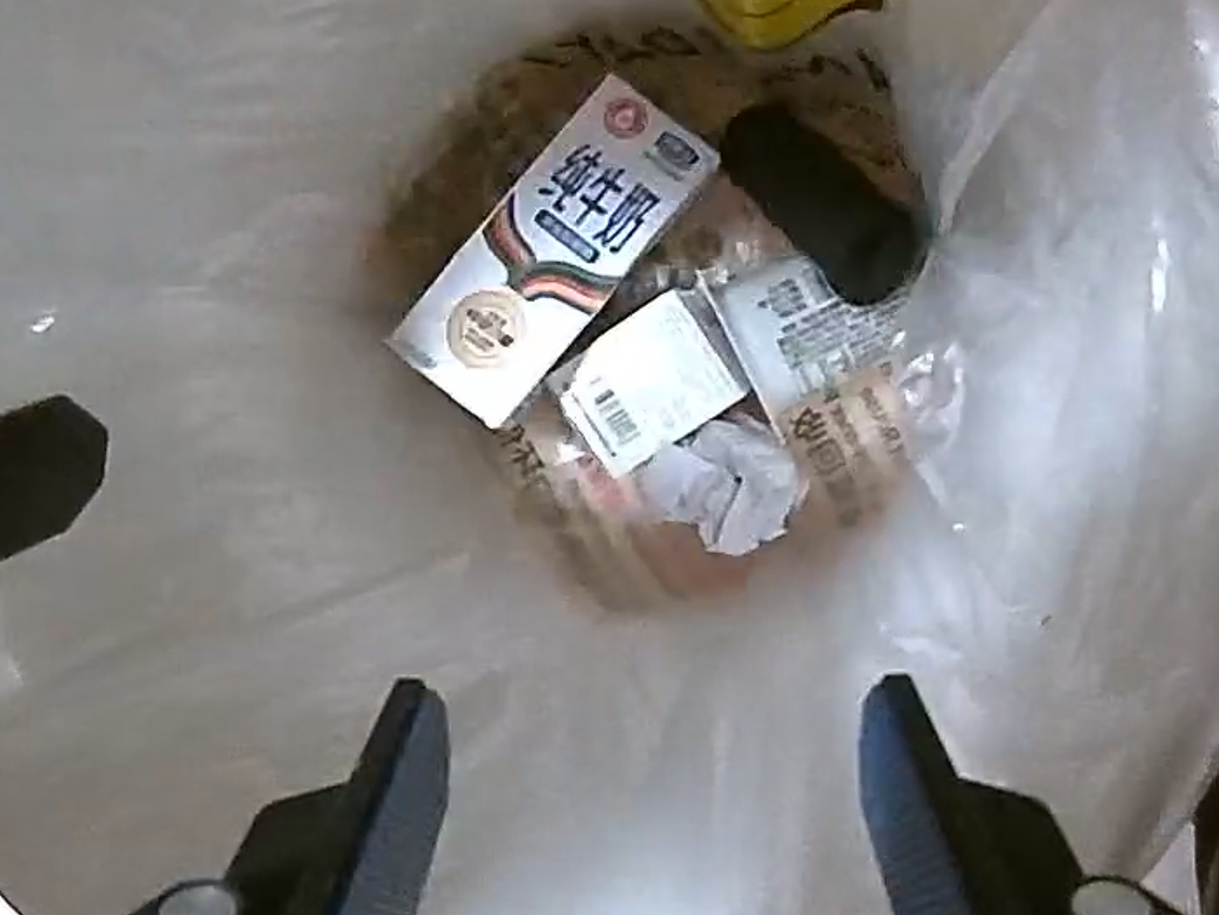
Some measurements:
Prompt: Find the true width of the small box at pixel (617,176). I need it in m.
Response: 0.047 meters

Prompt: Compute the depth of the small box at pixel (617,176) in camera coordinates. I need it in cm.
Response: 34.2 centimeters

